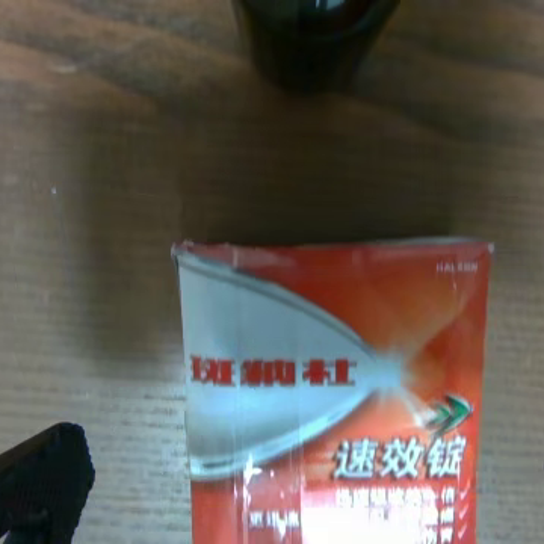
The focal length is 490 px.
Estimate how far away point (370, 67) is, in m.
0.130
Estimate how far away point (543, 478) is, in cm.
15.1
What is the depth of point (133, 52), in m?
0.127
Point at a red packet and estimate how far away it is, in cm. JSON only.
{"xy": [336, 330], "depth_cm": 10.4}
